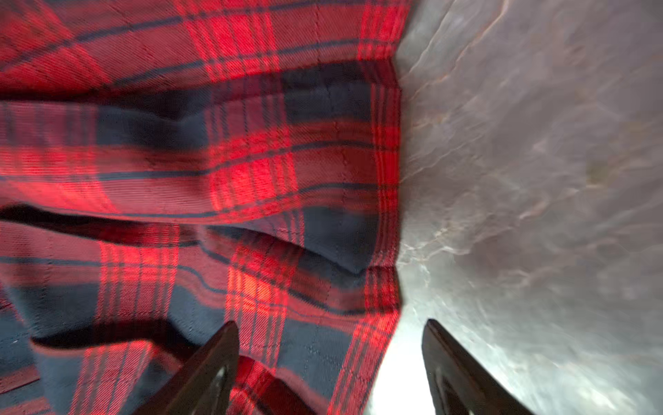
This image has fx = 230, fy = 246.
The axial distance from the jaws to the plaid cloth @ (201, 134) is 6 cm.
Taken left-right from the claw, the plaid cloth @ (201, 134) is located 6 cm left.
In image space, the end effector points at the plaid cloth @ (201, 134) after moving up.
